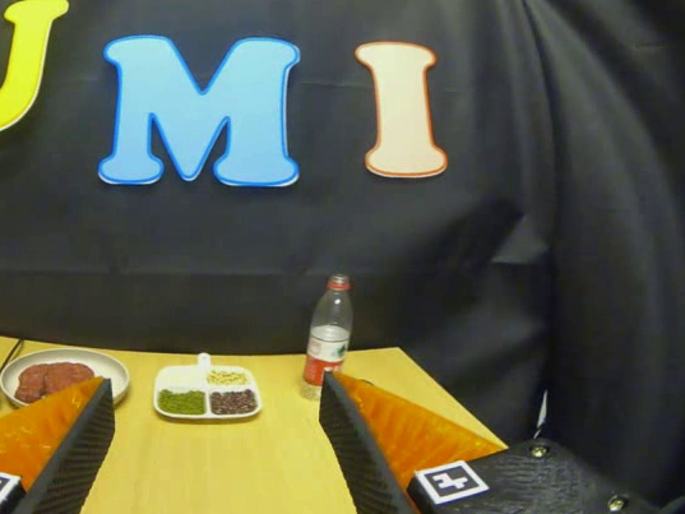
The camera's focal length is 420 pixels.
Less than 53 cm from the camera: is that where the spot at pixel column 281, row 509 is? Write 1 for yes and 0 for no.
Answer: 1
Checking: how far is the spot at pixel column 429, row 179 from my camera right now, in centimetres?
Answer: Roughly 77.7 cm
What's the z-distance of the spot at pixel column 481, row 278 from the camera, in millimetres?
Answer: Roughly 852 mm
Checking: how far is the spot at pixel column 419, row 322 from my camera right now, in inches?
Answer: Roughly 33.2 in
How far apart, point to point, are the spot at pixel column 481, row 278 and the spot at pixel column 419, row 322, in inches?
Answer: Roughly 6.6 in
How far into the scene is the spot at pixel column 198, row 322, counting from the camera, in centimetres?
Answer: Roughly 70.1 cm
